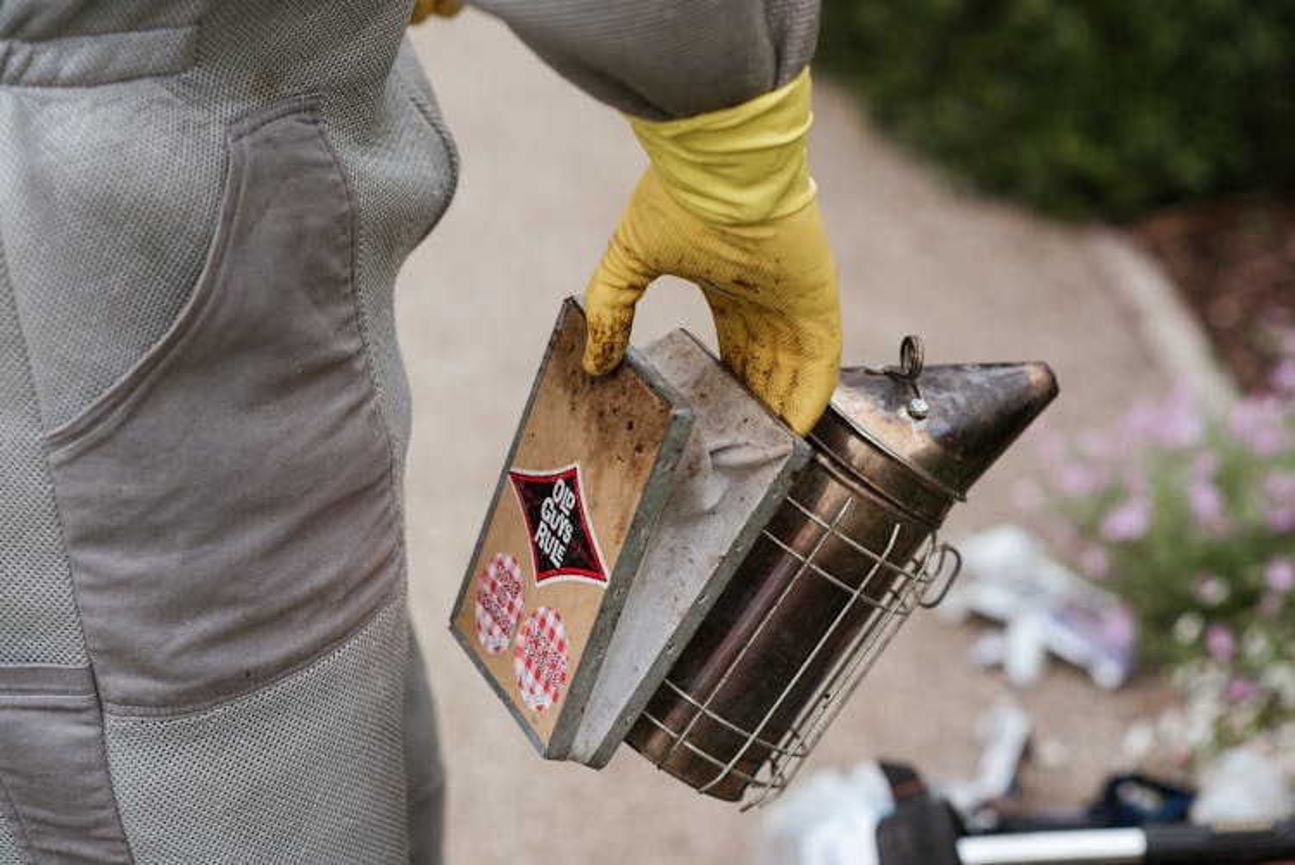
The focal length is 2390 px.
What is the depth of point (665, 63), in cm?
114.5
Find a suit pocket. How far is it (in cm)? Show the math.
Pixel: (239, 451)
Opposite edges: (182, 705), (311, 104)
Apparent size = √((311 - 182)² + (705 - 104)²) = 615 px
Real size ≈ 31.6 cm
Depth = focal length · real size / apparent size = 2390 · 31.6 / 615 = 122.8 cm
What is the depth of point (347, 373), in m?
1.263
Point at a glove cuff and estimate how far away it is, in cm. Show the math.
Pixel: (738, 157)
Opposite edges: (656, 171), (805, 144)
Apparent size = √((805 - 656)² + (171 - 144)²) = 151 px
Real size ≈ 7.7 cm
Depth = focal length · real size / apparent size = 2390 · 7.7 / 151 = 121.9 cm
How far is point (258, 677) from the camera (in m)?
1.271
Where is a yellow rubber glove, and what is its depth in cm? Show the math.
Pixel: (732, 249)
Opposite edges: (701, 114), (798, 432)
Apparent size = √((798 - 701)² + (432 - 114)²) = 332 px
Real size ≈ 17.6 cm
Depth = focal length · real size / apparent size = 2390 · 17.6 / 332 = 126.7 cm
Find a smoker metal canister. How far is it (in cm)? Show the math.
Pixel: (834, 568)
Opposite edges: (682, 779), (979, 365)
Apparent size = √((979 - 682)² + (779 - 365)²) = 510 px
Real size ≈ 29.1 cm
Depth = focal length · real size / apparent size = 2390 · 29.1 / 510 = 136.4 cm
